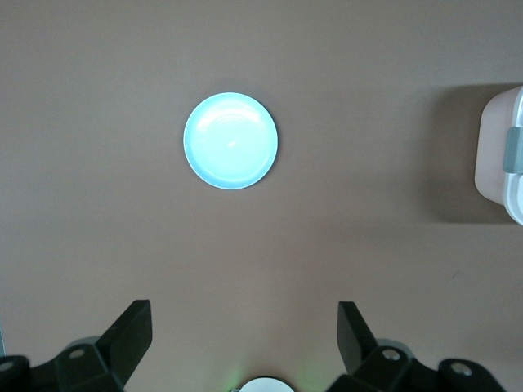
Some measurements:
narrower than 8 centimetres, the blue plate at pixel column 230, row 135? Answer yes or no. no
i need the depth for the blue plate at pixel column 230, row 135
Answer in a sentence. The camera is 62.5 centimetres from the blue plate at pixel column 230, row 135.
